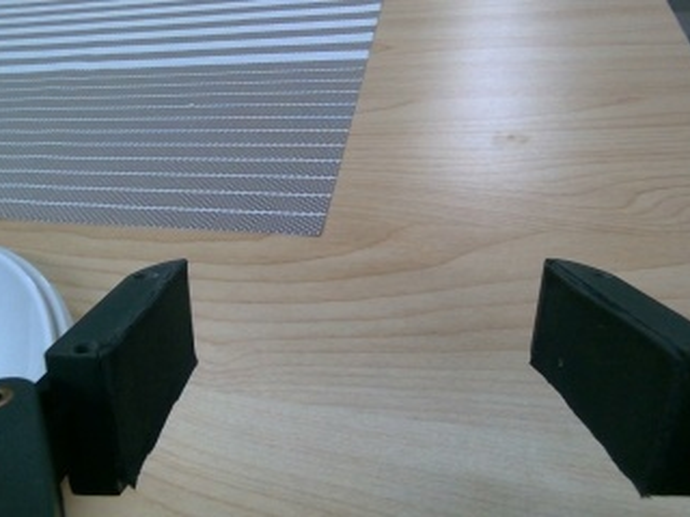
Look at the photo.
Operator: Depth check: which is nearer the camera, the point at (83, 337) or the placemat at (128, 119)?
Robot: The point at (83, 337).
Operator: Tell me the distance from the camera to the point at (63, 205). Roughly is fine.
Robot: 0.24 m.
